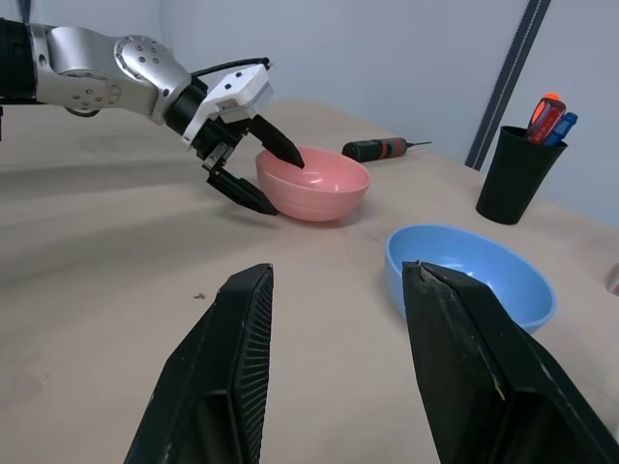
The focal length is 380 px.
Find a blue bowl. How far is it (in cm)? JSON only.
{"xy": [525, 294], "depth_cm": 30.6}
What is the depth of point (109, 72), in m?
0.318
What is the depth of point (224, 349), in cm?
6.3
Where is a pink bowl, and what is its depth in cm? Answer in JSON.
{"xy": [340, 181], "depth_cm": 46.7}
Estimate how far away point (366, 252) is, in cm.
38.9
